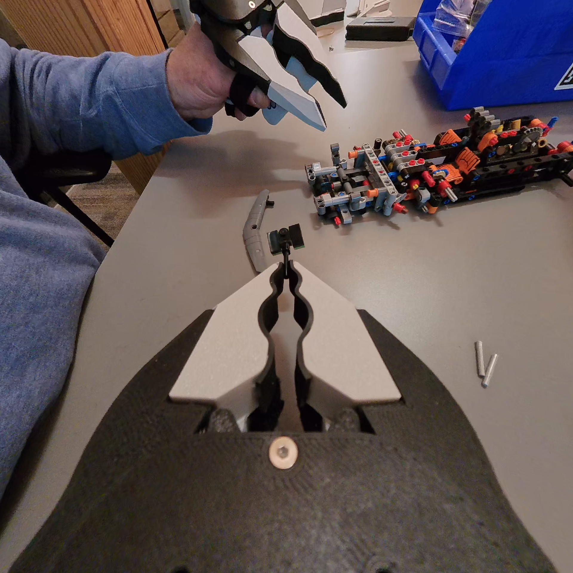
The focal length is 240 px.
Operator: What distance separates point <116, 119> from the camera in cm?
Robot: Roughly 28.4 centimeters from the viewpoint.
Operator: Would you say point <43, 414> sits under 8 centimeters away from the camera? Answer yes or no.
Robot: no
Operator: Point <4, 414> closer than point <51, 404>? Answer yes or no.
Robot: yes
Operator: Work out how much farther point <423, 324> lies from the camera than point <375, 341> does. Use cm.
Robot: Point <423, 324> is 9.9 centimeters farther back.
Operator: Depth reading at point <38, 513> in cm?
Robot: Looks like 14.6 centimeters.
